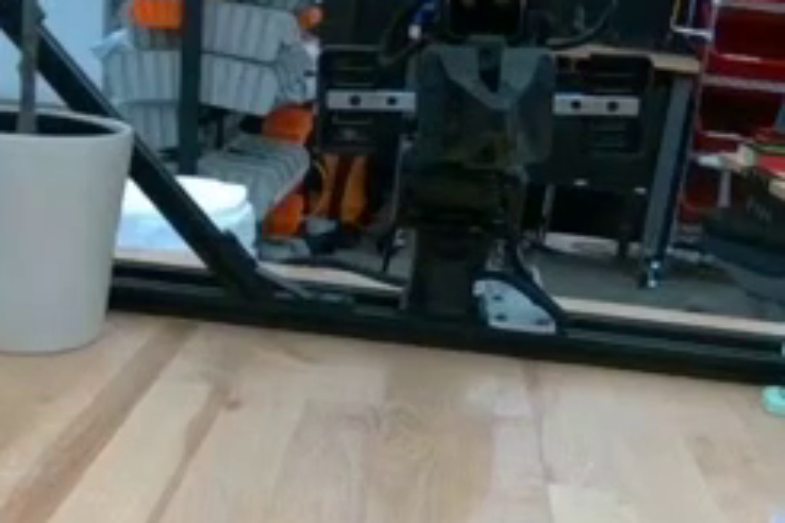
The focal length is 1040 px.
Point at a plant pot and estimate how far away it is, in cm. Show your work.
Pixel: (23, 189)
Endpoints: (23, 138), (23, 352)
Span in the image = 352 - 138 = 214 px
Physical span ≈ 13.3 cm
Distance from the camera = focal length * physical span / span in the image = 1040 * 13.3 / 214 = 64.6 cm
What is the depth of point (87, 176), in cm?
61.7
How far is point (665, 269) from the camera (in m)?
4.12
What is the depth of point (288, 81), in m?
2.70
